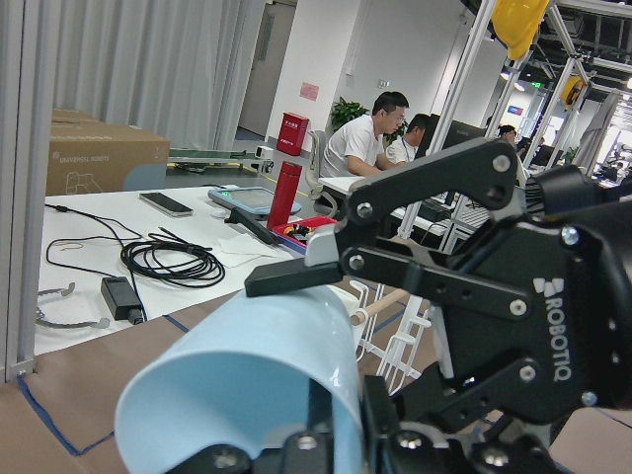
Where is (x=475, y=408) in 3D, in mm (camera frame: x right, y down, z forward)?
(57, 62, 167)

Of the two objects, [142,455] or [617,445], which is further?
[617,445]

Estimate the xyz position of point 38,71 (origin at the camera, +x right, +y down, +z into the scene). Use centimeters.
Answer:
(-25.7, -15.3, 41.8)

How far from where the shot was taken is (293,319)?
6.05 inches

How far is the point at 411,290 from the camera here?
0.16 m

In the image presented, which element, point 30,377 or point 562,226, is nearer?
point 562,226

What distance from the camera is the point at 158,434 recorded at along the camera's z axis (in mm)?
164

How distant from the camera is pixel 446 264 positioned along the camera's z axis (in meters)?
0.17

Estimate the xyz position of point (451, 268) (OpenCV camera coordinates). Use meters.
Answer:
(0.049, 0.011, 0.169)

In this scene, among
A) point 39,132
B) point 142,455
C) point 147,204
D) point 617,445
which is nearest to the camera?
point 142,455

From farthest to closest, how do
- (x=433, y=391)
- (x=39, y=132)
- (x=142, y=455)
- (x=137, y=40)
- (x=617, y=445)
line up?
1. (x=137, y=40)
2. (x=617, y=445)
3. (x=39, y=132)
4. (x=433, y=391)
5. (x=142, y=455)

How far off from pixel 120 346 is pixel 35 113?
1.114ft

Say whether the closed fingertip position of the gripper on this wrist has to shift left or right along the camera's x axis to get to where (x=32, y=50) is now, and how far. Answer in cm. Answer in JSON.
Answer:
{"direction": "left", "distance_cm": 26.7}

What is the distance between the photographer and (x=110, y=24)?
336.7 cm

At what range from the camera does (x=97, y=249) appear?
1.02 meters

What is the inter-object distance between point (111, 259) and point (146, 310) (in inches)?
8.23

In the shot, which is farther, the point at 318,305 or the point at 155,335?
the point at 155,335

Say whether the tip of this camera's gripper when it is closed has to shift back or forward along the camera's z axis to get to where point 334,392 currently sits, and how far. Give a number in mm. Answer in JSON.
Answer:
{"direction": "back", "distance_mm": 29}

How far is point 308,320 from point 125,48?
156.72 inches

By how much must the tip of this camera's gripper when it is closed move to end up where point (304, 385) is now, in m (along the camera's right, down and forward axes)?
(-0.018, 0.003, 0.028)

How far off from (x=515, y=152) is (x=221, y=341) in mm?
114

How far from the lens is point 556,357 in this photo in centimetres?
16.5

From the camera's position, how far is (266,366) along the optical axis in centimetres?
18.9

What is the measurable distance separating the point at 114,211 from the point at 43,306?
0.49 metres

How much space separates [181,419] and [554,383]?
0.454 ft

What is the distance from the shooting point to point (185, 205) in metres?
1.43

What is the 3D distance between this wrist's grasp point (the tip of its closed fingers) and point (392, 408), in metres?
0.03
